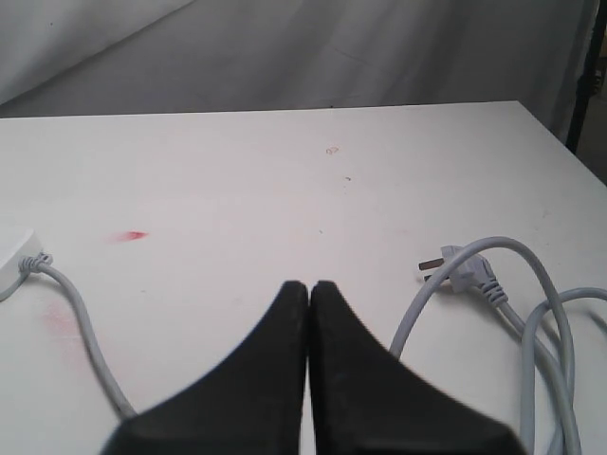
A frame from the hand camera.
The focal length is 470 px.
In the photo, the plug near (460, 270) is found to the right of the gripper.
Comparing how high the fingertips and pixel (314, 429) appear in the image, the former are higher.
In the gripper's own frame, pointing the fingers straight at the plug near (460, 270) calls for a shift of 12 centimeters right and 9 centimeters down.
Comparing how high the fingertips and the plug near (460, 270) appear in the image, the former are lower.
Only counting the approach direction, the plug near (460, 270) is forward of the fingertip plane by 20 centimeters.
